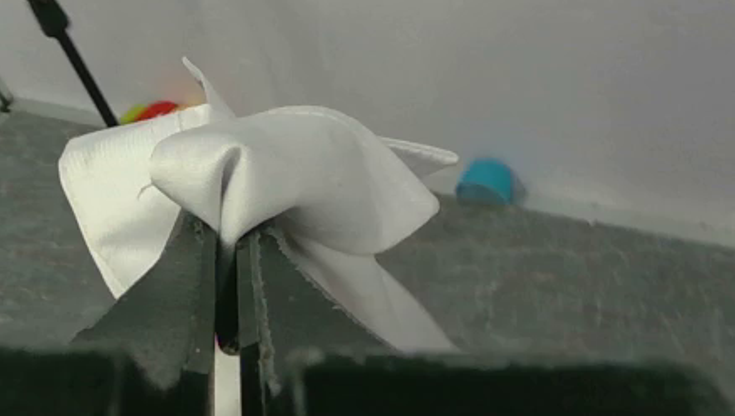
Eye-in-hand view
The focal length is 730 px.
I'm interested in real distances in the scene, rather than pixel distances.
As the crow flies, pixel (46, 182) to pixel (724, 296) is 67.5 cm.
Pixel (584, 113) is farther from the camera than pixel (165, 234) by 44.7 cm.
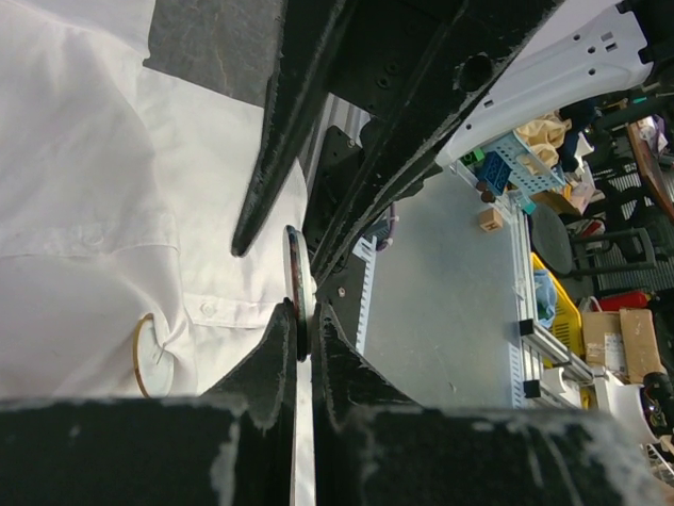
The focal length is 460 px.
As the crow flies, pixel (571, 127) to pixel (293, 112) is 102.7 cm.
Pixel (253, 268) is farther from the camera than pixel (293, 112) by 31.8 cm.
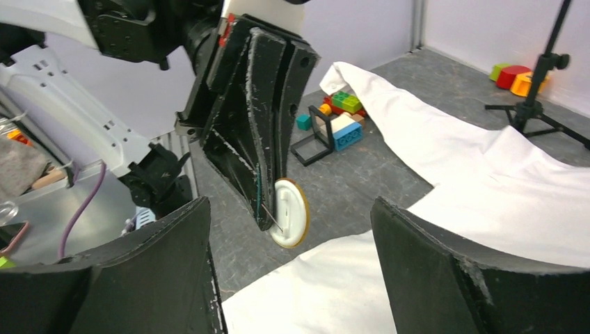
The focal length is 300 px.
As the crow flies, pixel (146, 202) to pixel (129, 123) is 35.3 cm.
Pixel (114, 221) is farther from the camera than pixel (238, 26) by 42.8 cm.
